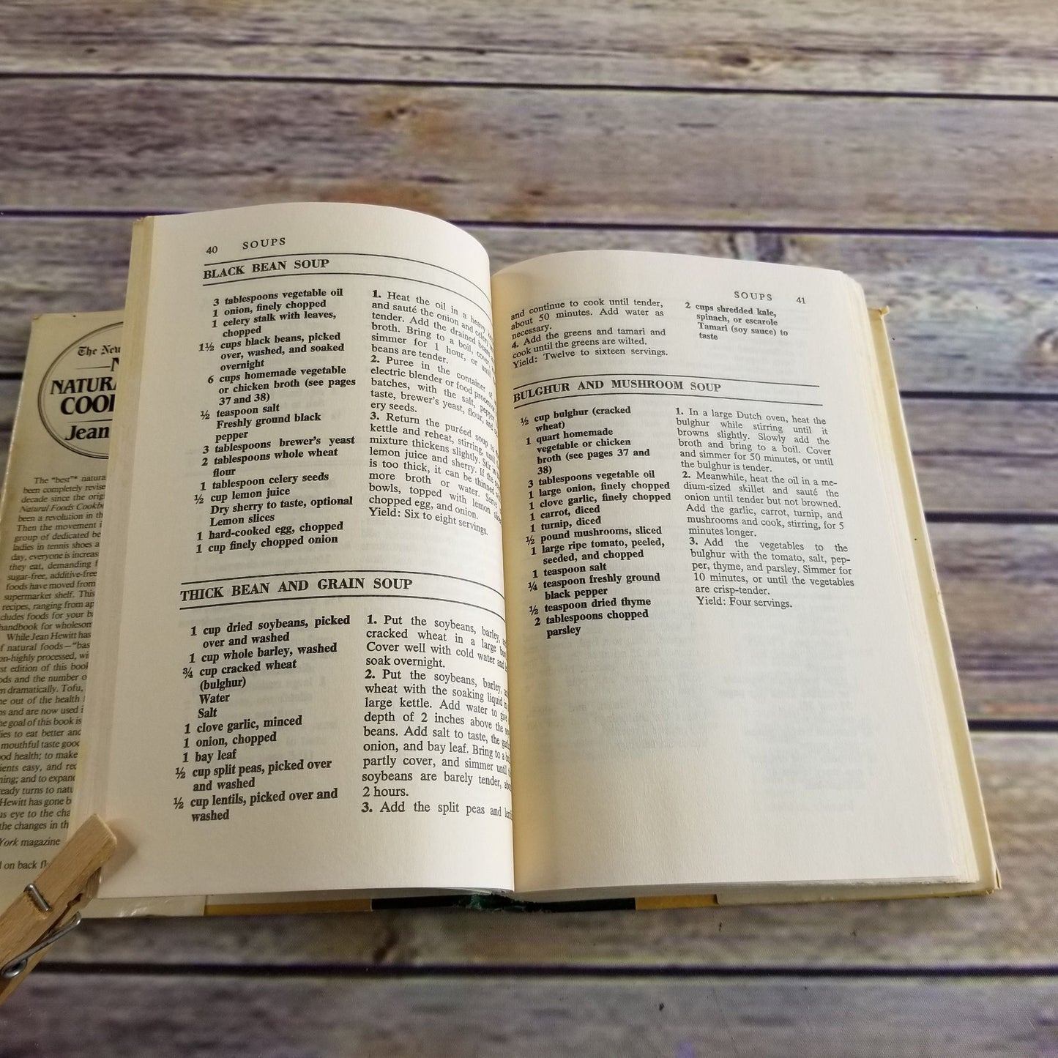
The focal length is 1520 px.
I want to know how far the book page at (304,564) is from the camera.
44.0 cm
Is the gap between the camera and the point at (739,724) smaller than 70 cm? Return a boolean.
true
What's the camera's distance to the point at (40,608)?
48.7 cm
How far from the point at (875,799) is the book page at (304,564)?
18.4 cm
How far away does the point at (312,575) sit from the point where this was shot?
43.9 cm
